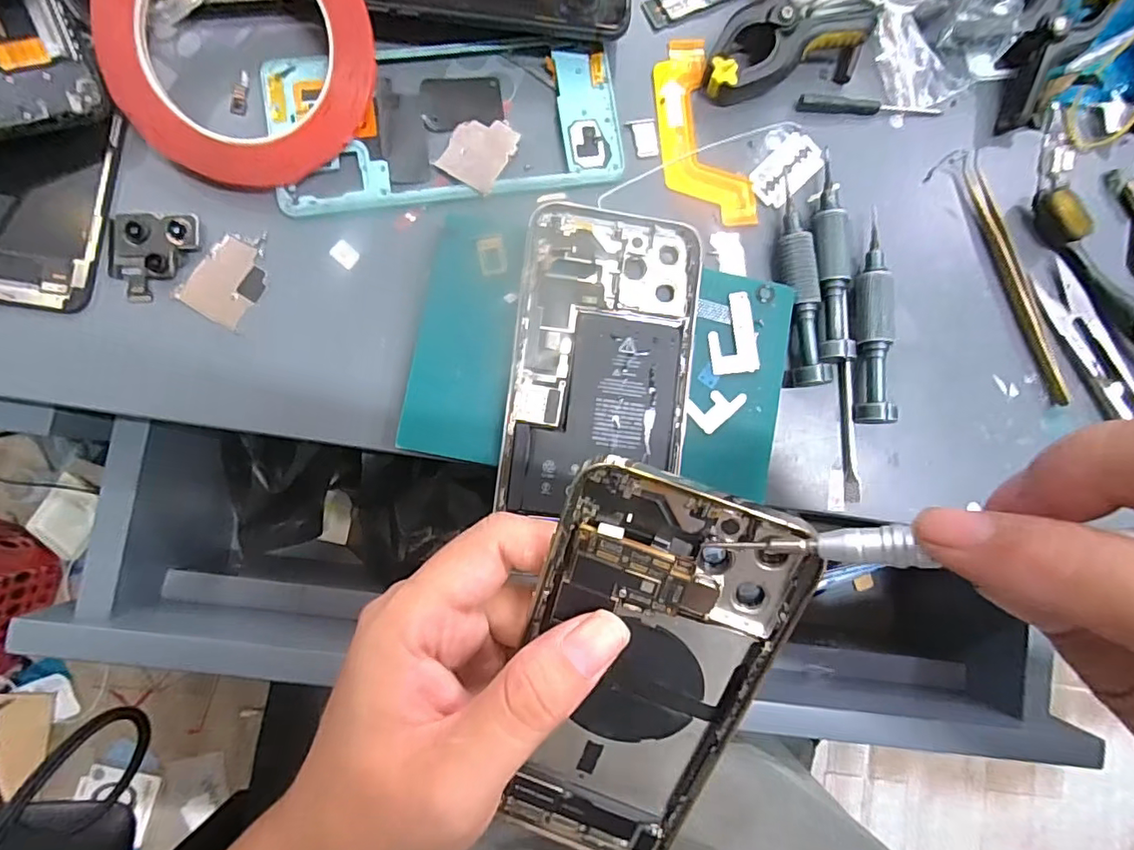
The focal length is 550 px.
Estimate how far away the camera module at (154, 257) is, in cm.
24.4
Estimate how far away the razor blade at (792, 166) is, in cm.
27.9
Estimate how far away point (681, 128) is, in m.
0.275
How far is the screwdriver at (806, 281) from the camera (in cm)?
26.8
